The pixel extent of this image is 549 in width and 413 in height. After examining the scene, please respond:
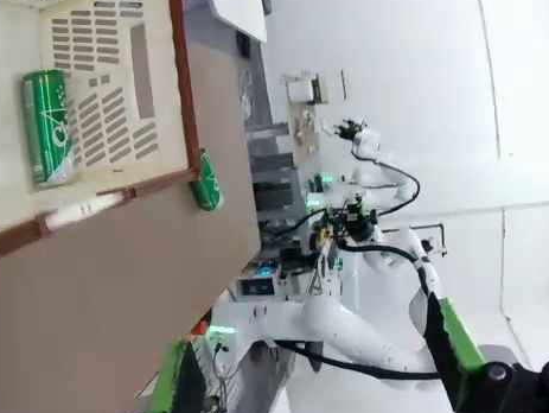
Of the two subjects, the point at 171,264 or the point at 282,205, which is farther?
the point at 282,205

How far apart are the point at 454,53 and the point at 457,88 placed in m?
0.354

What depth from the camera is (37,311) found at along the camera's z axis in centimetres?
44.8

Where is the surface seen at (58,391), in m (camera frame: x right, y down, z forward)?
(-0.270, 0.228, 0.455)

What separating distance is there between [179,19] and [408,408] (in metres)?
3.755

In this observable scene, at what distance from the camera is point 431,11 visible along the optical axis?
12.570ft

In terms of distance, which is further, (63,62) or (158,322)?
(158,322)

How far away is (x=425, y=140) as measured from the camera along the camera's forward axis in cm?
421.2

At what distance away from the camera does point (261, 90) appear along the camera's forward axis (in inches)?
172.93

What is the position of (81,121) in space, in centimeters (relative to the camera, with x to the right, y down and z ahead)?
(-23.2, -10.2, 47.6)

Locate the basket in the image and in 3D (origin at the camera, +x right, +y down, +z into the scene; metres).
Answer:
(132, 59), at (-0.160, -0.163, 0.445)

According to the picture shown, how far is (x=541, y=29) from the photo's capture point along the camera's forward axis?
353.3 cm

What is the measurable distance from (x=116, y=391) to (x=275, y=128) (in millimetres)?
2373

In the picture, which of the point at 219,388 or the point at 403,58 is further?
the point at 403,58

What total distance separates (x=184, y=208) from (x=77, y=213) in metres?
0.583

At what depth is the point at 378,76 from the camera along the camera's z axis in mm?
4173

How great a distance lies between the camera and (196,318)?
2.822ft

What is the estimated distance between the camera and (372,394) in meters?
3.670
